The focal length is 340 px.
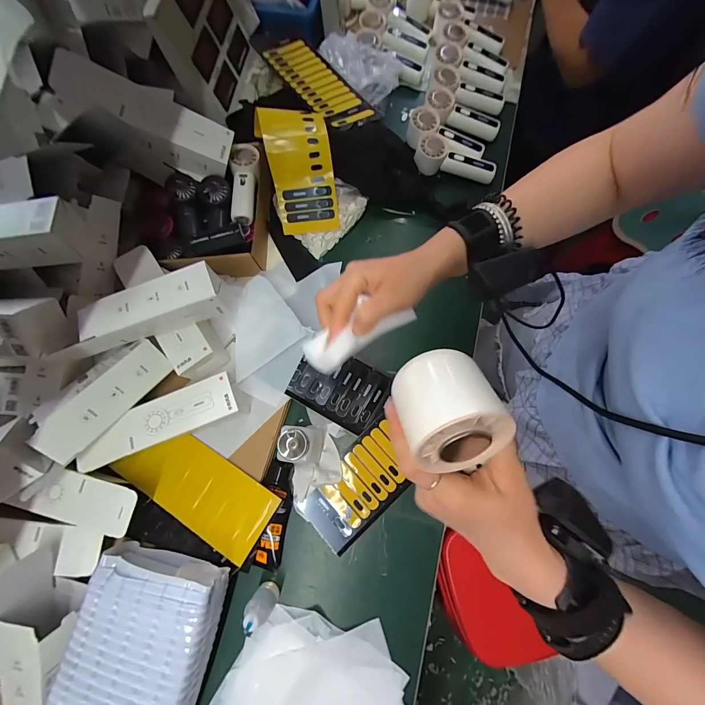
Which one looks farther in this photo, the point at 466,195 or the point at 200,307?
the point at 466,195

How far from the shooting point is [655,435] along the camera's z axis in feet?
0.737

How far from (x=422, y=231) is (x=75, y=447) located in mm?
655

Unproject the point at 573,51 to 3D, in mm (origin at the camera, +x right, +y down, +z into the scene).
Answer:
(437, -595, 664)

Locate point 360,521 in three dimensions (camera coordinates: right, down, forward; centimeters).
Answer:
(1.2, 26.6, 52.9)

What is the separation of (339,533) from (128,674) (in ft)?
0.981

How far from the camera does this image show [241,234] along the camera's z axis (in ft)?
1.923

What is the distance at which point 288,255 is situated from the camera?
0.639 meters

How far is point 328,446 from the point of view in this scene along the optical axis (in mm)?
551

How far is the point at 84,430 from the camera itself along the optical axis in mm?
460

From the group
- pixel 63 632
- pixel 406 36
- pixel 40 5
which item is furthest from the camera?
pixel 406 36

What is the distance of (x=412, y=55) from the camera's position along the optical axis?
2.299 feet

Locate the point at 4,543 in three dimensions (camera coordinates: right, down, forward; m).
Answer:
(-0.468, 0.257, 0.452)

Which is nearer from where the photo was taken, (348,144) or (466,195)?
(348,144)

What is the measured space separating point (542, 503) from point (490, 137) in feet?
2.284

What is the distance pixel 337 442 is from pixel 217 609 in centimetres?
26.9

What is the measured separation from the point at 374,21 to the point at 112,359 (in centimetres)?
84.1

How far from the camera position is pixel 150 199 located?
633mm

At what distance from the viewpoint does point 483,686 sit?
1034 millimetres

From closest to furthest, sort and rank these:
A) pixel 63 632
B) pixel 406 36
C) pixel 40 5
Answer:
pixel 63 632 < pixel 40 5 < pixel 406 36

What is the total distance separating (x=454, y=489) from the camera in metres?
0.212

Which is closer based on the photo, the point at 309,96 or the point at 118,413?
the point at 118,413

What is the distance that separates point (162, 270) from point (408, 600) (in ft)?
2.124
